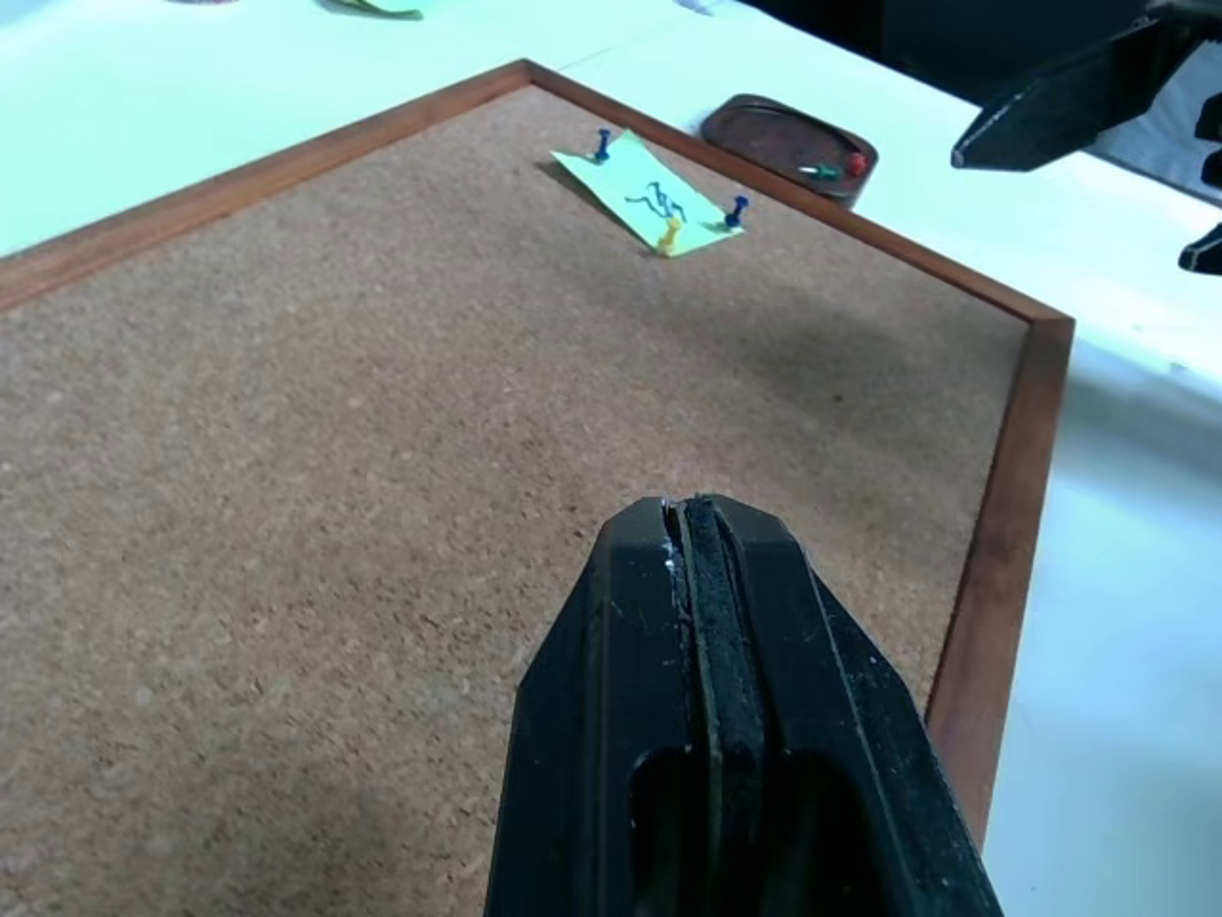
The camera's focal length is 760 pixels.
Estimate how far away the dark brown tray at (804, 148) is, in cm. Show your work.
Actual span ~ 8.8 cm
Edges: (719, 108), (867, 179)
Span in pixels = sqrt((867 - 719)**2 + (179 - 108)**2) = 164 px
Distance = focal length * actual span / span in pixels = 760 * 8.8 / 164 = 40.8 cm
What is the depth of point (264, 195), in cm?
25.7
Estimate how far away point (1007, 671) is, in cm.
19.1
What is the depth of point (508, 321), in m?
0.244
